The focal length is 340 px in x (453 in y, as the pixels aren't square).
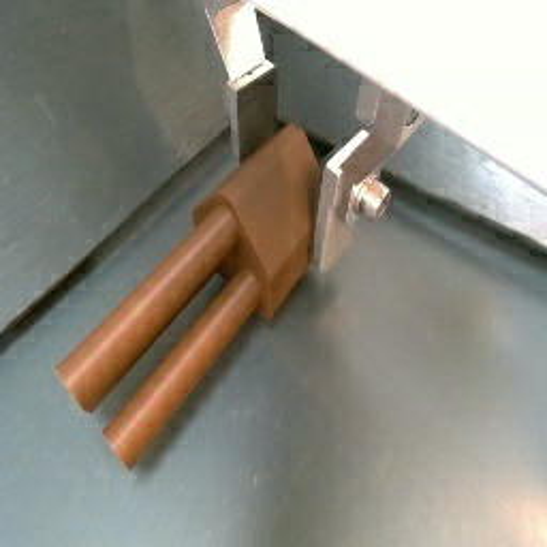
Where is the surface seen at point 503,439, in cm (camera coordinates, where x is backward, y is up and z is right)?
(-11.8, -4.4, 8.4)

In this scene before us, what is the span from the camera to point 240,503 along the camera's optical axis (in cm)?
10.7

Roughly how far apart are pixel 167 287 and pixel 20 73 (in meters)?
0.101

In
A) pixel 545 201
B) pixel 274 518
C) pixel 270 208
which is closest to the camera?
pixel 274 518

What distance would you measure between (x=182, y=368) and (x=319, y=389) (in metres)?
0.051

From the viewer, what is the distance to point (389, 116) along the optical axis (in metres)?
0.107

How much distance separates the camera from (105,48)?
0.158 metres

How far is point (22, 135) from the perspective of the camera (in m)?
0.136

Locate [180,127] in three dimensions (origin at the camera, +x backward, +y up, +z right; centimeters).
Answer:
(-18.1, 6.1, -4.7)

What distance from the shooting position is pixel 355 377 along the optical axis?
13.0 cm

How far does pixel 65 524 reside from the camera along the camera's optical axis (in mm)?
102

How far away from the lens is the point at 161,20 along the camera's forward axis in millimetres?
177

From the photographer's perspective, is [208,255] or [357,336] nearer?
[208,255]

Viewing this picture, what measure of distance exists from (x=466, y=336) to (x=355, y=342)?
4.8 cm

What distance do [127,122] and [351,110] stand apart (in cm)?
11.7

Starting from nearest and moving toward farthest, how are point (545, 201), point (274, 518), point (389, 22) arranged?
point (389, 22) → point (274, 518) → point (545, 201)

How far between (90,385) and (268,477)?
0.059m

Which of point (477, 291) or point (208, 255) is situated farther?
point (477, 291)

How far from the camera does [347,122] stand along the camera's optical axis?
0.602 feet

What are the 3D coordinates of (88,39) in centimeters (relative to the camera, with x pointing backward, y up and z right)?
(-15.4, 8.2, -8.3)

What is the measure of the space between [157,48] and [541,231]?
7.80 inches

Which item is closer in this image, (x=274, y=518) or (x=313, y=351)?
(x=274, y=518)

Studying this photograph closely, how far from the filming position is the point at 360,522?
0.343 feet
